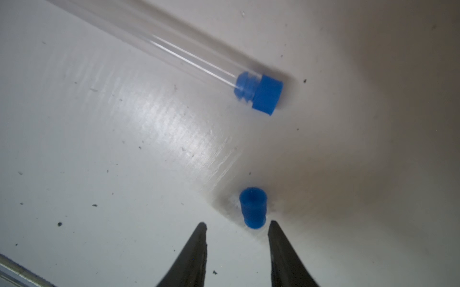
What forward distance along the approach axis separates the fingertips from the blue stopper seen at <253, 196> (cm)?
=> Approximately 1.4 cm
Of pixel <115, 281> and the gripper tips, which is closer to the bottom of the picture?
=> Pixel <115, 281>
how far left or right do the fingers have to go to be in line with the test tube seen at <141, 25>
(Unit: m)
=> 0.047 m left
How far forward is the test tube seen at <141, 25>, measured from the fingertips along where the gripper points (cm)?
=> Approximately 3.2 cm
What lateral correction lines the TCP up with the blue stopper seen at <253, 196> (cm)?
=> 1.1 cm right
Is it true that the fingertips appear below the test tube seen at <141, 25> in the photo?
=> Yes
